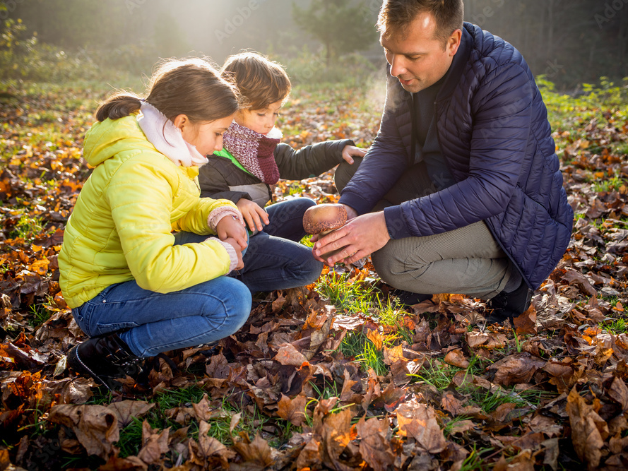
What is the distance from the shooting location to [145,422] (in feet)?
5.21

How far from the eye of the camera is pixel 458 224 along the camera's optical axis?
6.81 ft

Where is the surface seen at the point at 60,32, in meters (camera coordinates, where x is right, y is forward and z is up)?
(-18.36, 28.78, 14.71)

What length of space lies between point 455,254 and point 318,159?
49.9 inches

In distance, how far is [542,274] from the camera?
2196 mm

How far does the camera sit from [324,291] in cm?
259

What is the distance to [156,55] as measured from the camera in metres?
27.9

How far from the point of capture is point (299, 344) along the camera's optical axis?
209 cm

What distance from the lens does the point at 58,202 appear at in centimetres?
396

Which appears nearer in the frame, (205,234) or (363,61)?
(205,234)

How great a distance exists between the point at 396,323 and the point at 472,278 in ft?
1.73

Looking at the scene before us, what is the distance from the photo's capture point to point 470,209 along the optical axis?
79.1 inches

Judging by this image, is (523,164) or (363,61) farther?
(363,61)

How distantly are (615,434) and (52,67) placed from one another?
23.7 m

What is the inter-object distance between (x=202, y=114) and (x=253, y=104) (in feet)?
2.26

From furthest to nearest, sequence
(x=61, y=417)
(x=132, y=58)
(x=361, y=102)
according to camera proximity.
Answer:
(x=132, y=58) > (x=361, y=102) > (x=61, y=417)

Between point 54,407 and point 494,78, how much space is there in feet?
8.34

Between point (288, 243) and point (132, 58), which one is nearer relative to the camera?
point (288, 243)

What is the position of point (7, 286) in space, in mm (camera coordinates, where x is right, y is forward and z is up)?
(-1984, 2585, -329)

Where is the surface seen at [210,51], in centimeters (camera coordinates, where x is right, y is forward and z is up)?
(-941, 3558, 1670)

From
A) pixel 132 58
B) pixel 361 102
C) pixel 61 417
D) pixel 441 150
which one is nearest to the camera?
pixel 61 417

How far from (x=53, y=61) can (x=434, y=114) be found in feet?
80.8

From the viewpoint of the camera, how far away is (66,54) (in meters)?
22.6
